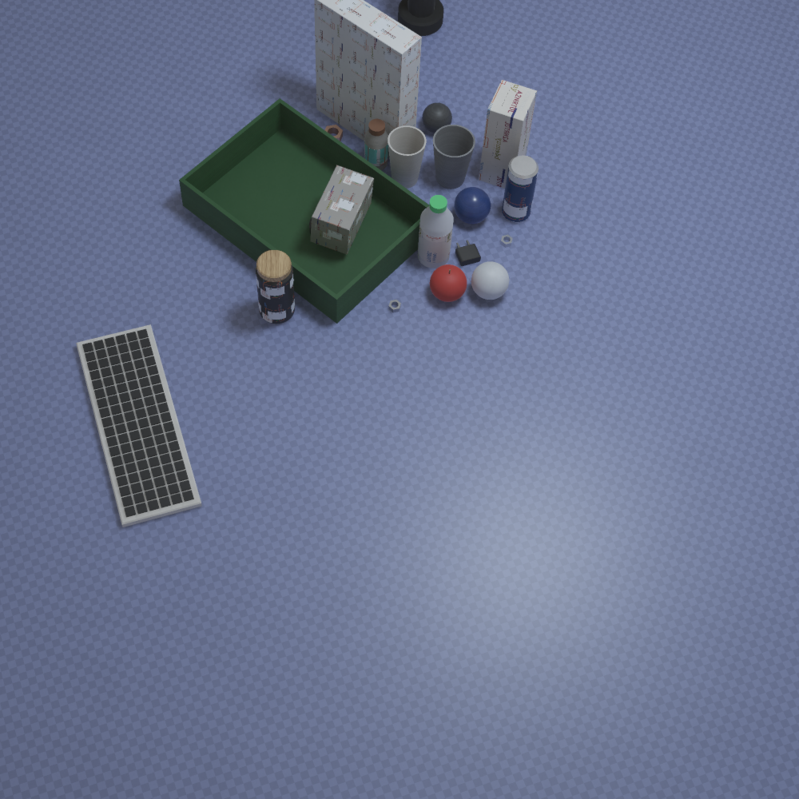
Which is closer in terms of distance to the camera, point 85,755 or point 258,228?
point 85,755

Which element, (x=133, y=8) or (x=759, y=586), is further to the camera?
(x=133, y=8)

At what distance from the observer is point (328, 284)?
2595 mm

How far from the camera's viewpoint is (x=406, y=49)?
2.496 metres

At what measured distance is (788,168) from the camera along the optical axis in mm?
2766

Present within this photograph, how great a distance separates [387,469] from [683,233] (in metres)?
0.732

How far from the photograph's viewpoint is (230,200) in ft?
8.790

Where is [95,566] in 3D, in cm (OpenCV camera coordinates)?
(-48.0, 26.4, 231.3)

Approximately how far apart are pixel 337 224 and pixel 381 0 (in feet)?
2.125

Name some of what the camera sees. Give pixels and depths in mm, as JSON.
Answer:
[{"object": "bottle", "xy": [376, 144], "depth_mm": 2664}, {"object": "jar", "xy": [275, 287], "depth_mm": 2449}]

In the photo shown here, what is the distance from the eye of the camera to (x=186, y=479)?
7.807 ft

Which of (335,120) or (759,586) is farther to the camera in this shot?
(335,120)

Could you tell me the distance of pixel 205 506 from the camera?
2372 mm

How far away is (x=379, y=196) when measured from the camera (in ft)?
8.806

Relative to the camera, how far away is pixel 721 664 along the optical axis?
89.24 inches

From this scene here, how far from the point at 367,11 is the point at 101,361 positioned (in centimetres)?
75.8

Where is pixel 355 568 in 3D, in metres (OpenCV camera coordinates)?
(-0.069, 0.268, 2.327)

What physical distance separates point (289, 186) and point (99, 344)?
475 millimetres
